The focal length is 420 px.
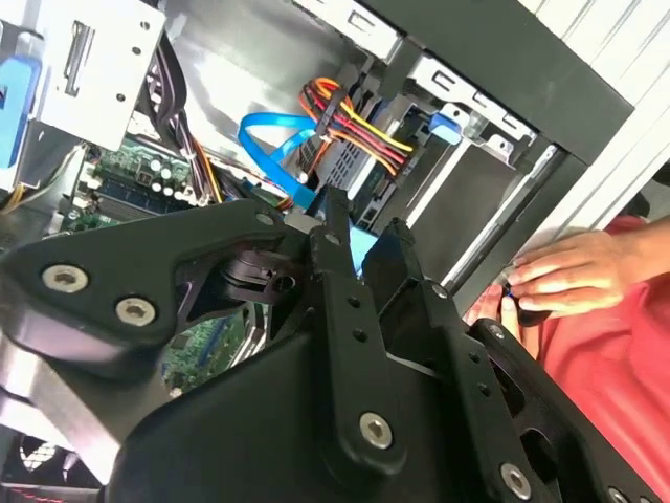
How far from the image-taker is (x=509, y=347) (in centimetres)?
11.1

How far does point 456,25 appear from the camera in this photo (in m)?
0.175

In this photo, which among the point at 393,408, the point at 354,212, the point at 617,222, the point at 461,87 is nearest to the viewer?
the point at 393,408

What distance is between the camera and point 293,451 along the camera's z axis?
0.201ft

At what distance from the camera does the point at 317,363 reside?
7.6 centimetres

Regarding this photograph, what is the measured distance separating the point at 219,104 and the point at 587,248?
41.6cm

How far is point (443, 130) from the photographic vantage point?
0.210 meters

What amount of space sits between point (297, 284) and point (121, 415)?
0.057 m

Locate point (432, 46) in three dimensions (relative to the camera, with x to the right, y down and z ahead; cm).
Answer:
(4.3, -8.7, 17.8)

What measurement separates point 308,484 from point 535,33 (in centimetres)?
20.3

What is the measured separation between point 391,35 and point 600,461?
6.47 inches

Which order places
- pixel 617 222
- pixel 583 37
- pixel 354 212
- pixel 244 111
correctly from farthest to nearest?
pixel 617 222
pixel 583 37
pixel 244 111
pixel 354 212

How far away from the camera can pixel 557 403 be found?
0.094 metres

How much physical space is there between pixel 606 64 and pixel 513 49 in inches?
11.18

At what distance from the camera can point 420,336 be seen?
10.6cm

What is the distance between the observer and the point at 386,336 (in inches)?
4.81

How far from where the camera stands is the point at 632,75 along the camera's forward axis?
402 millimetres

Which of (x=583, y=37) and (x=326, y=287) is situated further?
(x=583, y=37)

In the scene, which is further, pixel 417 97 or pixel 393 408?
pixel 417 97

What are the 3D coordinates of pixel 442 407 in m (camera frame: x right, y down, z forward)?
(0.022, 0.031, 0.082)

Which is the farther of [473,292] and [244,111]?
[244,111]

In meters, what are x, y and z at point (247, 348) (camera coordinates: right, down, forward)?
(-0.074, 0.086, 0.361)

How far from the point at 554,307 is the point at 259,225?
1.465 ft
